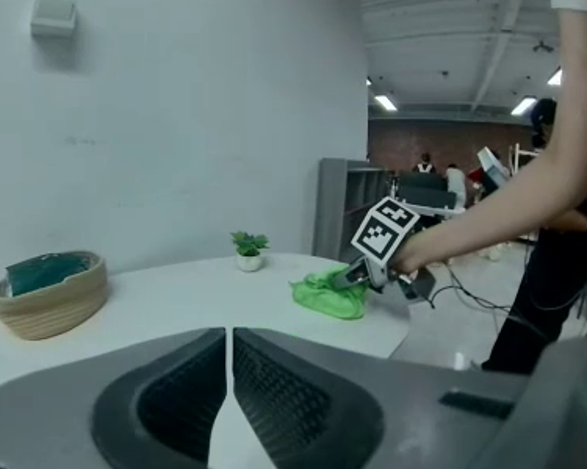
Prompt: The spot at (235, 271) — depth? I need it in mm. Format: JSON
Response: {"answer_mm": 567}

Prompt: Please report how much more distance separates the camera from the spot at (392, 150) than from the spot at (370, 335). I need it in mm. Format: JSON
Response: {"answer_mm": 5003}

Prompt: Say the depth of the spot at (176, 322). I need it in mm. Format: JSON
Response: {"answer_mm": 357}

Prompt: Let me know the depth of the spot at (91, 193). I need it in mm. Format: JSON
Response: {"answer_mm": 368}

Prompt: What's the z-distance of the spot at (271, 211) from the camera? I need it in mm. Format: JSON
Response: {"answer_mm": 929}

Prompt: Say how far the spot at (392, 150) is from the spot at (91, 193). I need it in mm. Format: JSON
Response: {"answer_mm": 6032}

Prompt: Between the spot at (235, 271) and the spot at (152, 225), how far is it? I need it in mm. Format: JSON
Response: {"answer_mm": 241}

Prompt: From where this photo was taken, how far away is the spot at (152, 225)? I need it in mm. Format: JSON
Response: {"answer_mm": 515}

